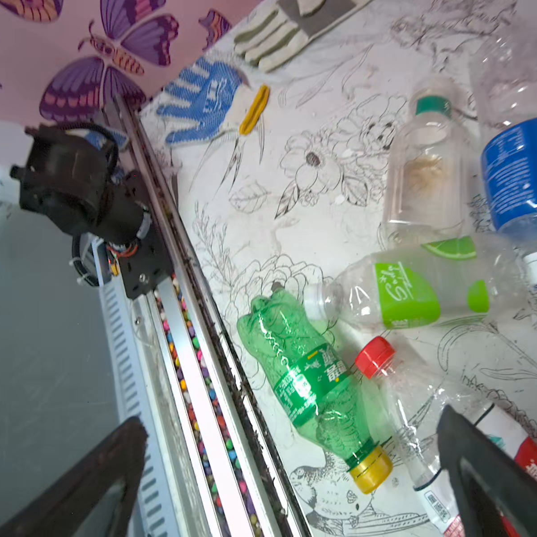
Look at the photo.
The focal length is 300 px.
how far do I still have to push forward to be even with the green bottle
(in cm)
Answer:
10.4 centimetres.
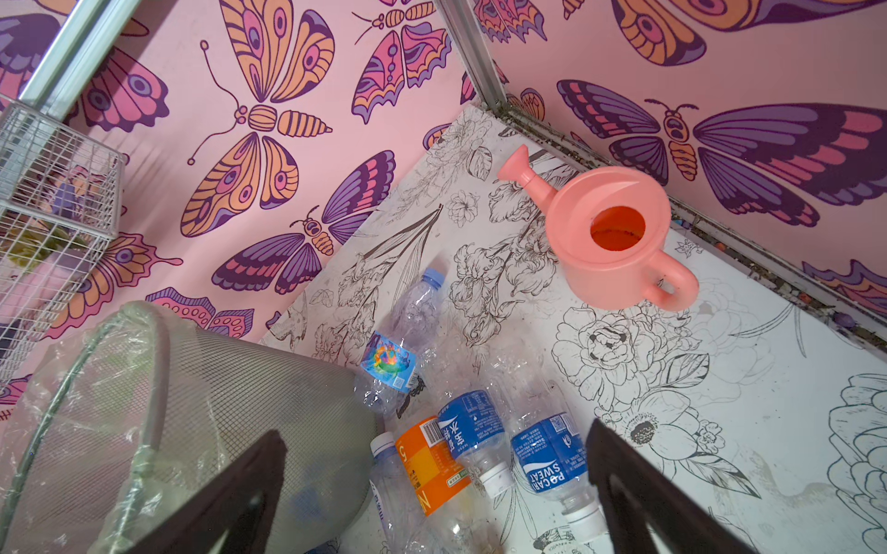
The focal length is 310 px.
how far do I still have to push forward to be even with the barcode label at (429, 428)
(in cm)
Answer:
18.3 centimetres.
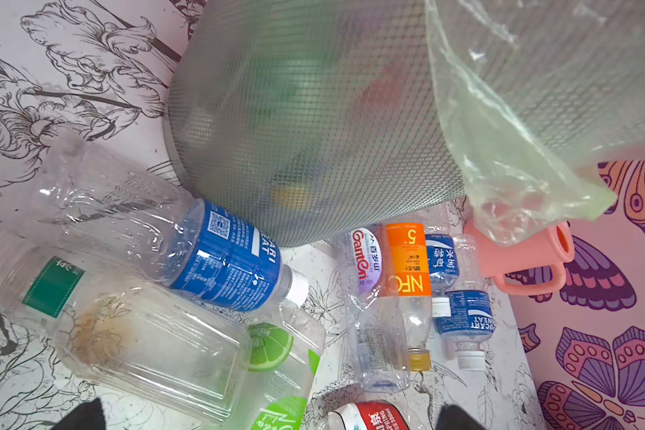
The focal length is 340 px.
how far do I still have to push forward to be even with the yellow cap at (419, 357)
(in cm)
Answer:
20.5 centimetres.
